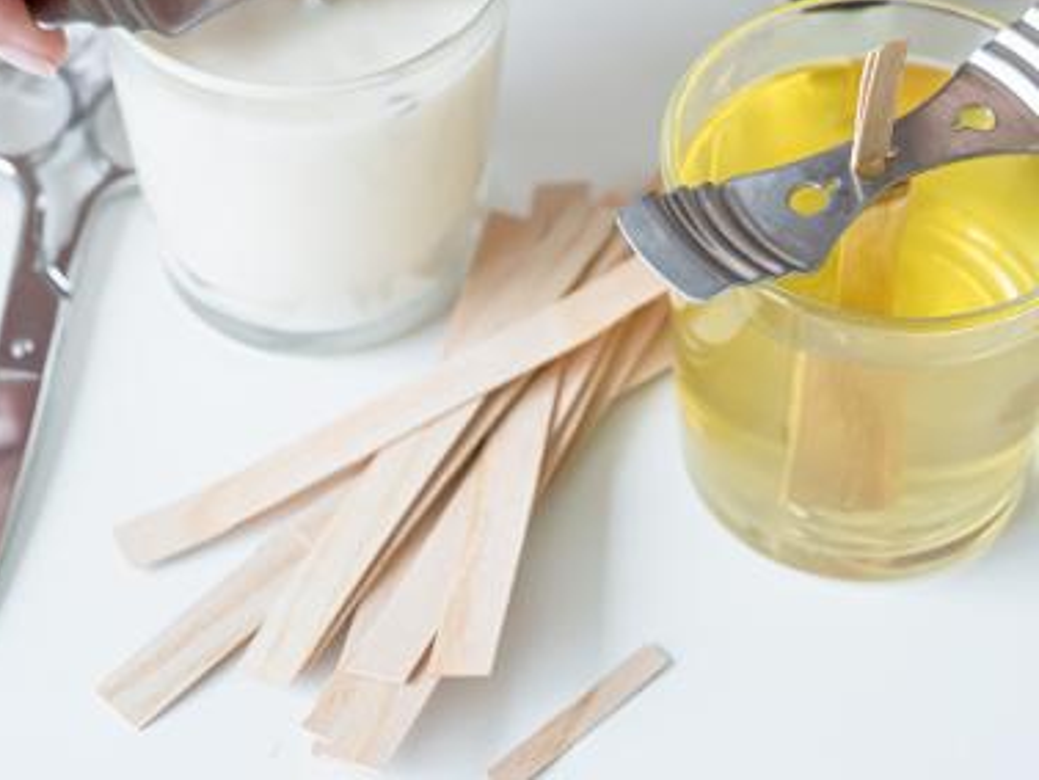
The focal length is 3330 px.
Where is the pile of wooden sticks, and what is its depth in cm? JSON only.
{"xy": [412, 494], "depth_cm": 64.1}
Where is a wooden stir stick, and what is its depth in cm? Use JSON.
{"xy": [863, 285], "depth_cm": 61.1}
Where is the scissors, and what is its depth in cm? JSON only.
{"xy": [34, 288], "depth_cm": 69.0}
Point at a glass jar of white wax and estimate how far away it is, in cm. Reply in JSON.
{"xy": [310, 89], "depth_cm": 62.0}
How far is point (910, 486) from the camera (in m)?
0.617
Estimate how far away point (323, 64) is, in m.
0.635
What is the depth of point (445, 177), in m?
0.658
